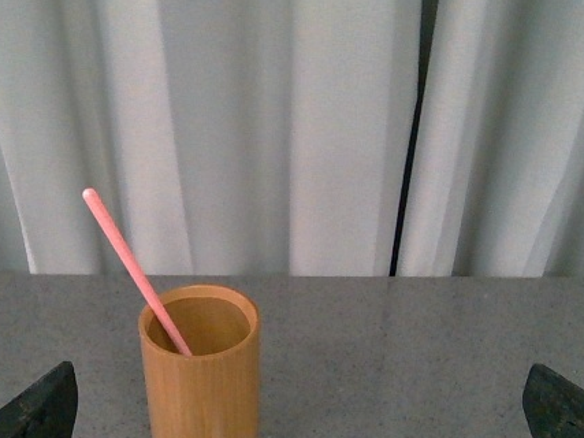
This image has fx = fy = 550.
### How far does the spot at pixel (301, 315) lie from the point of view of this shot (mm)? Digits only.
579

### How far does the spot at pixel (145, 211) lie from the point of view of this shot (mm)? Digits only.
613

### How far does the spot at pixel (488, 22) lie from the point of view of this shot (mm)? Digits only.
521

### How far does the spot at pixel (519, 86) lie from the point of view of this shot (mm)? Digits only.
587

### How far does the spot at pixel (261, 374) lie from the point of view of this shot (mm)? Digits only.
493

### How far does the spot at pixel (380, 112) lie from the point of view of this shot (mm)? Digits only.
559

